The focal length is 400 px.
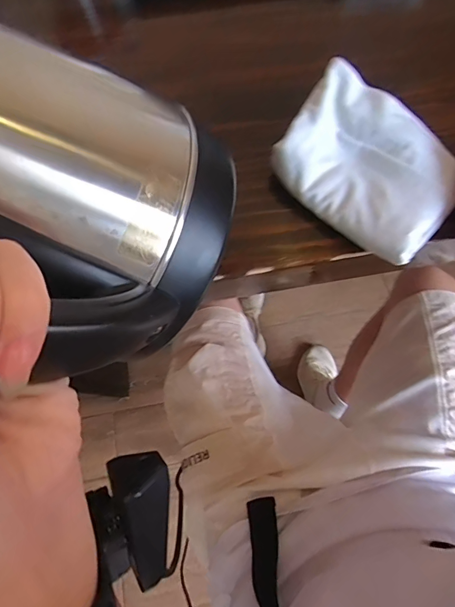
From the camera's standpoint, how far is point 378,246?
309mm

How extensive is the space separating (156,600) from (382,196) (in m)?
1.028

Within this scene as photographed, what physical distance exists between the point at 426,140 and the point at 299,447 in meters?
0.382

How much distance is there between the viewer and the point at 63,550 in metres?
0.162

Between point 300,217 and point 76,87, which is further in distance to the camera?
point 300,217

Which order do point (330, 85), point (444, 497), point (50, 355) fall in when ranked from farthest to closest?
point (444, 497) → point (330, 85) → point (50, 355)

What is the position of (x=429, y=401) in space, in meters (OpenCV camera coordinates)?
(0.268, 0.129, 0.535)

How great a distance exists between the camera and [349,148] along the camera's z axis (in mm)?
321

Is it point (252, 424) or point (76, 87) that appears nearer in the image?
point (76, 87)

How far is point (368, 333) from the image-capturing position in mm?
757

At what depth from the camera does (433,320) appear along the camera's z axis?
1.950ft

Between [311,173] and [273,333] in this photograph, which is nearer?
[311,173]

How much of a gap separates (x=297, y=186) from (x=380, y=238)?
3.13 inches

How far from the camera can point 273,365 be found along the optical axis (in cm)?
105.5

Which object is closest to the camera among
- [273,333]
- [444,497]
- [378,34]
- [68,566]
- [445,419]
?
[68,566]

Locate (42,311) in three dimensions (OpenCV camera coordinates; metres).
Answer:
(-0.052, 0.002, 0.112)

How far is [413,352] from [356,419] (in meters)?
0.130

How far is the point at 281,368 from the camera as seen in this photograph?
1.035 m

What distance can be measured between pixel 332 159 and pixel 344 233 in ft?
0.210

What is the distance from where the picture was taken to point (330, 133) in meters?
0.320

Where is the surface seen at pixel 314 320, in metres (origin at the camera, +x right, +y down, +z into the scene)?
(0.246, 0.044, 1.124)

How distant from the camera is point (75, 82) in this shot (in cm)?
17.5

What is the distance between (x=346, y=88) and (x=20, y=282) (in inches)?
11.94
